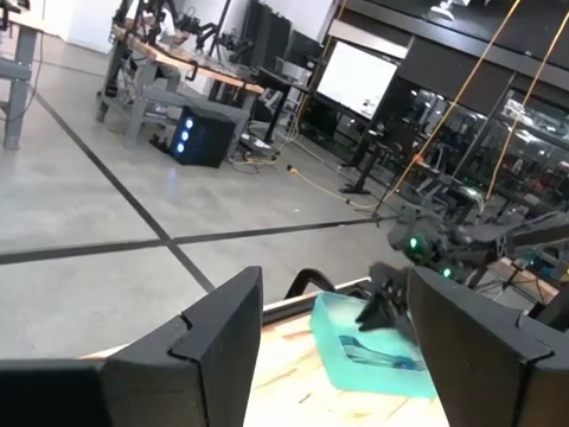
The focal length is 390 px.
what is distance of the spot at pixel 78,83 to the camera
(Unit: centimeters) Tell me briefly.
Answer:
The camera is separated from the spot at pixel 78,83 by 421.5 cm.
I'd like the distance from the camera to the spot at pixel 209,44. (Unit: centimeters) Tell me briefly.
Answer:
The camera sees the spot at pixel 209,44 at a depth of 362.1 cm.
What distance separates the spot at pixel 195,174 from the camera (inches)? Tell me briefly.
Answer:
The camera is separated from the spot at pixel 195,174 by 131.2 in.
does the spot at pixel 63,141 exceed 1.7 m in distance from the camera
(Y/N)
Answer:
Y
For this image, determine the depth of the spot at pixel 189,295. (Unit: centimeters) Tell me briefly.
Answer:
The camera sees the spot at pixel 189,295 at a depth of 194.4 cm.
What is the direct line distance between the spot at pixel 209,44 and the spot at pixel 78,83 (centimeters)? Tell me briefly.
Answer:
distance from the spot at pixel 209,44 to the spot at pixel 78,83 is roughly 163.4 cm
